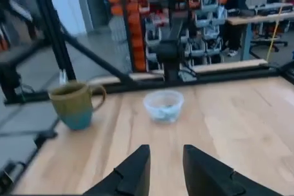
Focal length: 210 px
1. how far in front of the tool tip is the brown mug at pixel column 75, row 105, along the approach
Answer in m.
Around 0.391 meters
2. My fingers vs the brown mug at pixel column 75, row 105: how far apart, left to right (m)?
0.182 meters to the left
